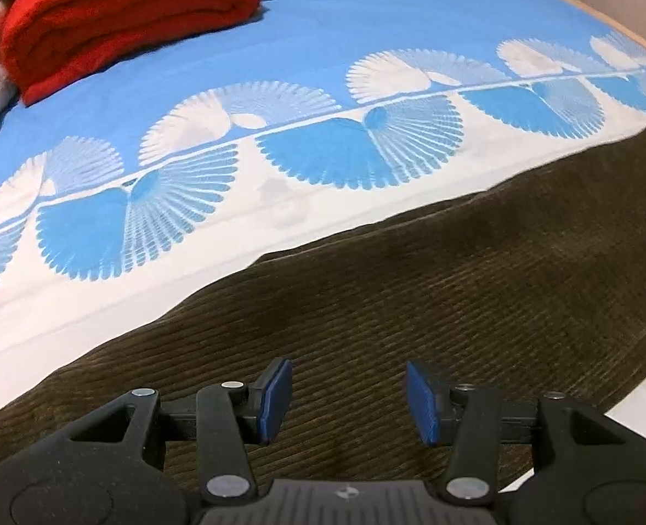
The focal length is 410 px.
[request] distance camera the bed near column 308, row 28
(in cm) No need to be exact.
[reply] It's roughly 71 cm from the lens.
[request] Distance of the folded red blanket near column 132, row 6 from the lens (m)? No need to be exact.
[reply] Estimated at 0.62 m.
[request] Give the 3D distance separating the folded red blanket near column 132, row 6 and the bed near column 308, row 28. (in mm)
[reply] I'd say 354 mm.
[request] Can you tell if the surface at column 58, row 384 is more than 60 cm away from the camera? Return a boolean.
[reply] False
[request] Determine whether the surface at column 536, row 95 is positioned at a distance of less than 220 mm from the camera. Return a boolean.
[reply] False
